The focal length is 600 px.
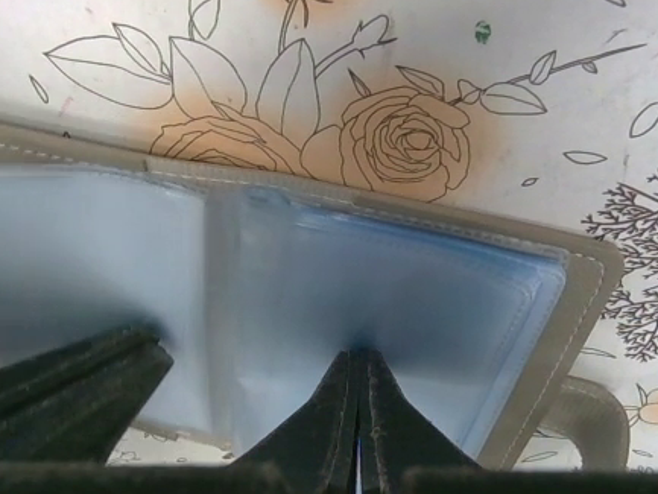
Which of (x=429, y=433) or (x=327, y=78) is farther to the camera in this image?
(x=327, y=78)

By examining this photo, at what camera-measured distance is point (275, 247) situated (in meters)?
0.14

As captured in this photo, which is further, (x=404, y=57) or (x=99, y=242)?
(x=99, y=242)

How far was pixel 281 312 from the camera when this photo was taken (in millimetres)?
148

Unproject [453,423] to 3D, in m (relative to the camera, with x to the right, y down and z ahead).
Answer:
(0.035, 0.049, 0.162)

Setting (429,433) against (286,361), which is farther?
(286,361)

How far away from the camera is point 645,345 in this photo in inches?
5.34

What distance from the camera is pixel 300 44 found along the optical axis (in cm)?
11.1

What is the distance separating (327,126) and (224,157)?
2.4cm

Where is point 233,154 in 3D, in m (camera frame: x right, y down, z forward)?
(-0.020, -0.019, 0.128)

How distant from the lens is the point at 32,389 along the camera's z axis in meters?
0.13

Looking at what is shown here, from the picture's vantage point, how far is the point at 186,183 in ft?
0.43

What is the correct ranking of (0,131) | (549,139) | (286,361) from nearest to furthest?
1. (549,139)
2. (0,131)
3. (286,361)

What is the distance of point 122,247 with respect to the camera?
14.5 centimetres

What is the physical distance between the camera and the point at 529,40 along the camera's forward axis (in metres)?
0.10

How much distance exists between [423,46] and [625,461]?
0.414 ft

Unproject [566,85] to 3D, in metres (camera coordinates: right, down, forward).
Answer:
(0.042, -0.029, 0.105)

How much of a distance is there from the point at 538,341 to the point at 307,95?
0.08m

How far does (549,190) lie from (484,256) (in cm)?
2.0

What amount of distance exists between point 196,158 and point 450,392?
0.09 metres

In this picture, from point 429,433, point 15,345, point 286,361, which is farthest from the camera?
point 15,345

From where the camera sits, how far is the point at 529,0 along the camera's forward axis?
0.10 m
